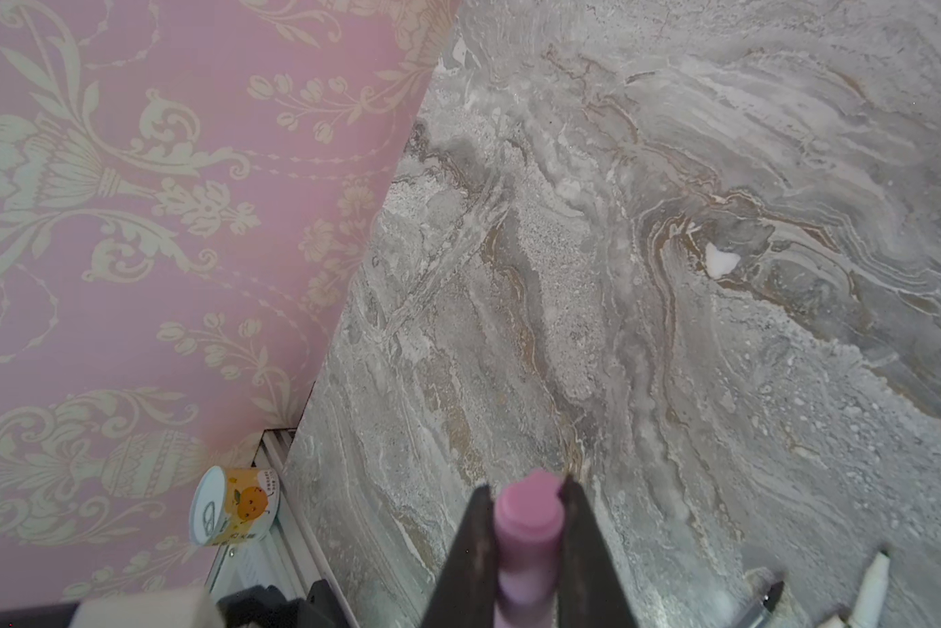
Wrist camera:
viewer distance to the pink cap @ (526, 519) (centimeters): 8.1
